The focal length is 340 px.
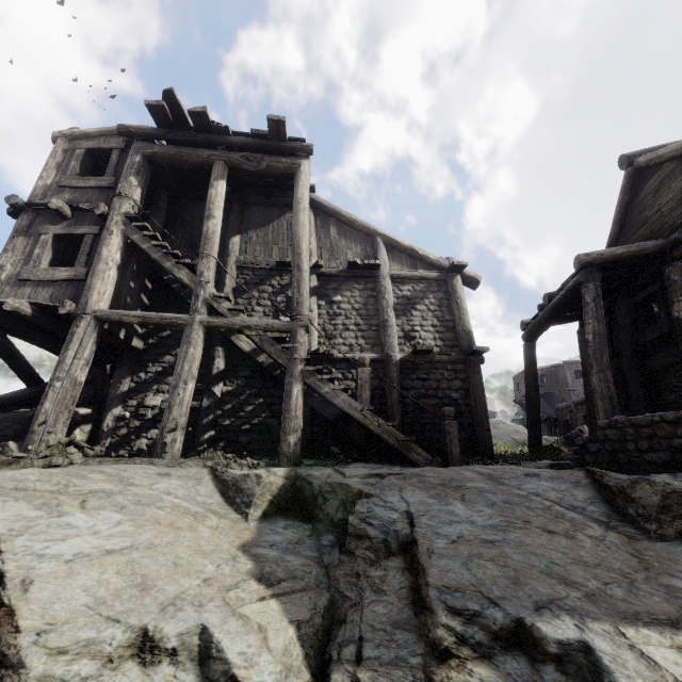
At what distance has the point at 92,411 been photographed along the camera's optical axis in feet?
29.3

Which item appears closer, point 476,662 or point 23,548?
point 476,662

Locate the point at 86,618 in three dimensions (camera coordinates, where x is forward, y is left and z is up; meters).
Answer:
(2.62, 1.95, -2.13)

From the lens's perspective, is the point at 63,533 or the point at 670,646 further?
the point at 63,533

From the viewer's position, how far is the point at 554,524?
153 inches

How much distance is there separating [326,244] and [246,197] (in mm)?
3182

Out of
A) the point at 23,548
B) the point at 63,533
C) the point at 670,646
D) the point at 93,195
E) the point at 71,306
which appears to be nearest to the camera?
the point at 670,646

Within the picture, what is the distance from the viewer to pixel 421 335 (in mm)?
10477

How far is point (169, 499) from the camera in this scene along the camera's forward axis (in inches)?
171

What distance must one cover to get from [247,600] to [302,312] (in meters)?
5.63

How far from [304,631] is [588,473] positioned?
4.11m

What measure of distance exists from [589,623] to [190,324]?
7689mm

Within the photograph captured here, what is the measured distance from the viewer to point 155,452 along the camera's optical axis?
21.9 ft

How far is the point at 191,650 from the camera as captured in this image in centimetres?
275

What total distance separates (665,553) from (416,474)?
2733mm

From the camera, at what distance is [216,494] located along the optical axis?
4.96 metres

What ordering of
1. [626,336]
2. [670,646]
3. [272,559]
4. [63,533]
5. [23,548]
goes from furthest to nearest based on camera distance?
[626,336]
[272,559]
[63,533]
[23,548]
[670,646]

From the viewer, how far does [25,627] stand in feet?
7.93

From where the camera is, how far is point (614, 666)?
2.40 m

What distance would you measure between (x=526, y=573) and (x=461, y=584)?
62 cm

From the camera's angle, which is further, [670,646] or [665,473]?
[665,473]

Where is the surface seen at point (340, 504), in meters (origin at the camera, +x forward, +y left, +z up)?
(4.91, 0.01, -2.36)

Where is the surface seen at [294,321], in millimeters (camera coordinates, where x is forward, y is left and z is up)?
(7887, 1072, 456)
